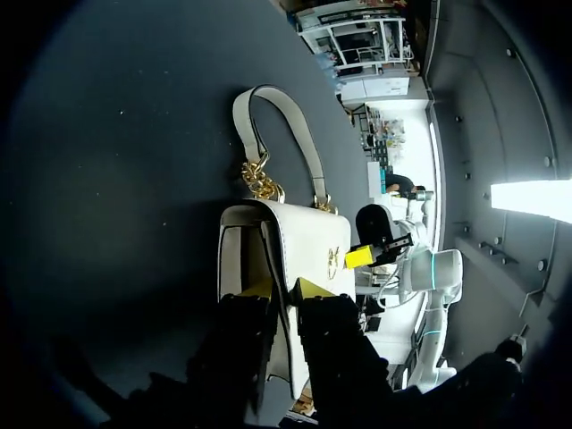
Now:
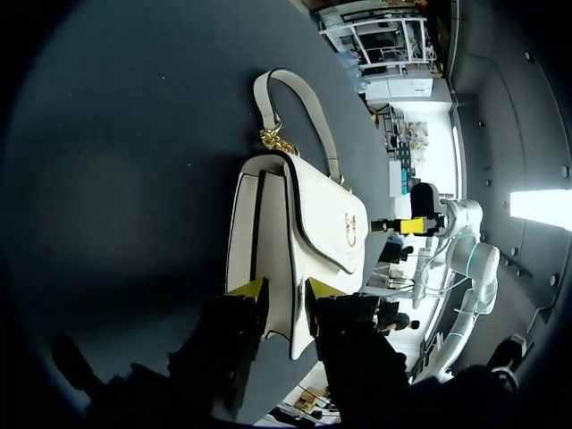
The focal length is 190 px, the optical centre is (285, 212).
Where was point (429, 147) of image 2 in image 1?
[406, 145]
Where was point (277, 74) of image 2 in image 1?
[260, 92]
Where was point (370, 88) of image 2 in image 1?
[346, 88]
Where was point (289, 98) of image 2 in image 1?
[271, 115]
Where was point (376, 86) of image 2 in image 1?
[352, 86]
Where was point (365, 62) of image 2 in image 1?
[341, 63]
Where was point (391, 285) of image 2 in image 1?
[375, 282]
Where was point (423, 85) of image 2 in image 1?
[399, 84]
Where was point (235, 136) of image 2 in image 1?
[215, 174]
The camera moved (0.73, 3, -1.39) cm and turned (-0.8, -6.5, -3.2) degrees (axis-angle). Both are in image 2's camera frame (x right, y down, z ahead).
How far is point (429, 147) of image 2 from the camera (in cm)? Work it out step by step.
Match in image 1: (406, 145)
Lens distortion: too large to triangulate
Depth ~ 420.6 cm
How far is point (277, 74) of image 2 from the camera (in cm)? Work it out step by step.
Match in image 1: (260, 92)
Lens distortion: too large to triangulate
Depth ~ 15.2 cm
